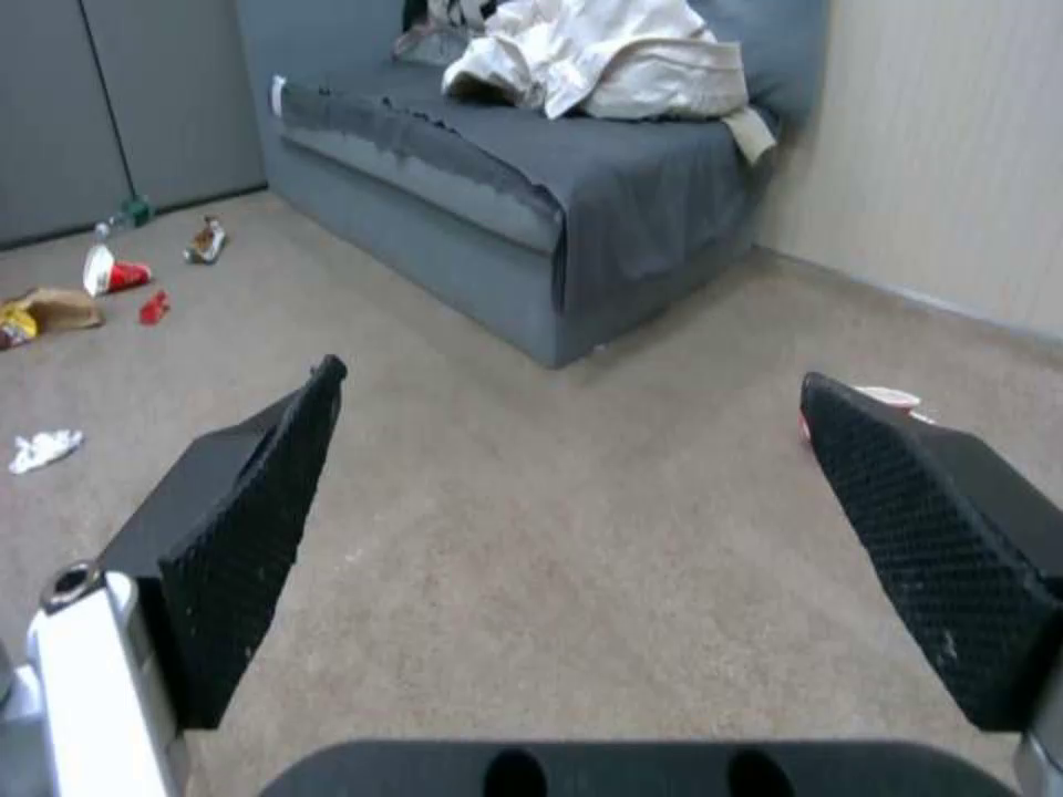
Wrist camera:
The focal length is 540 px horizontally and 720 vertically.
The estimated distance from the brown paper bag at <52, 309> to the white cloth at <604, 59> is 119.9 cm.
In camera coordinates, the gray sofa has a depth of 82.8 cm.
